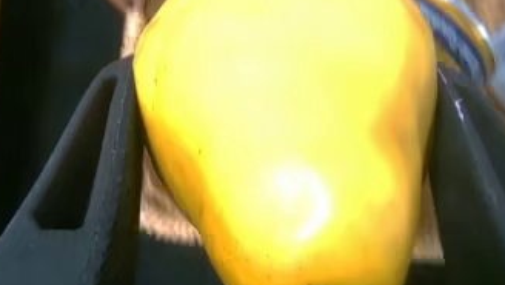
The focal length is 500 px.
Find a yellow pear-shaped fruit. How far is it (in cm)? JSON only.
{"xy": [287, 56], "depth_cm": 8.9}
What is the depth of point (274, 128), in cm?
8.4
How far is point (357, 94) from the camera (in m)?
0.087
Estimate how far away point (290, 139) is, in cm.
8.2
